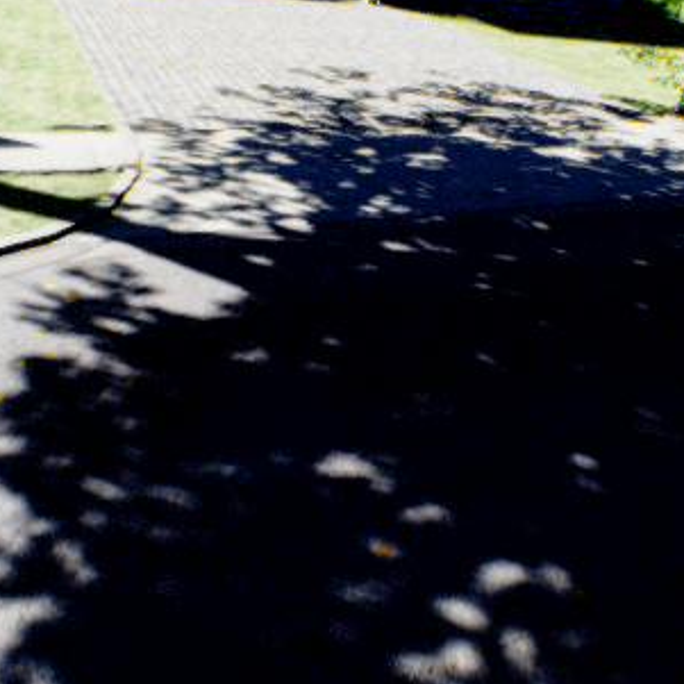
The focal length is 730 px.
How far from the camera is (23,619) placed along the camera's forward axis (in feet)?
12.1

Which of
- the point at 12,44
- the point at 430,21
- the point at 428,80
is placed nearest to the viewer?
the point at 12,44

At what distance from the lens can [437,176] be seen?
30.0 feet

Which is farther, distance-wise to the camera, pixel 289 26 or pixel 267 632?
pixel 289 26

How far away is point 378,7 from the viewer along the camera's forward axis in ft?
68.8

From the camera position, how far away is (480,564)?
4.18m

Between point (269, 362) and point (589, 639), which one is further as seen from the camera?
point (269, 362)

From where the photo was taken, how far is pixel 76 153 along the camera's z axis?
8.42m

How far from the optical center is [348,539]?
4.24 m

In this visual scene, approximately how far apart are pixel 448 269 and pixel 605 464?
2757mm

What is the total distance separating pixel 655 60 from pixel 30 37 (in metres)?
15.4

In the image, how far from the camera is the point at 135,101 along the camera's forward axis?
10.6 meters

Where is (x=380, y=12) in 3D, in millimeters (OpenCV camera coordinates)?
(1127, -9674, 20305)

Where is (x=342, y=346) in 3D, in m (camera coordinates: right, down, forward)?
(0.01, 0.01, 5.82)

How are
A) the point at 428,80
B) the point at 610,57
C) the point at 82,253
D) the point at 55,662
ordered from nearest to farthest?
the point at 55,662
the point at 82,253
the point at 428,80
the point at 610,57

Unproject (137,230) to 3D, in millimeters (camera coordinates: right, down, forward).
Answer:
(-1981, -1117, 7128)

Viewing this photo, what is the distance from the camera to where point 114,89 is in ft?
36.1

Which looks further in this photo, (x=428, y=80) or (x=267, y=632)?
(x=428, y=80)

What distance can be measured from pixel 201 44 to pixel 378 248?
914 cm

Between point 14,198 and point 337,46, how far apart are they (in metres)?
10.3

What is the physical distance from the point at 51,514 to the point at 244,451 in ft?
3.74

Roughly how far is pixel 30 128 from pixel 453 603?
25.5 ft

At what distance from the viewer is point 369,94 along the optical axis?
40.9 ft
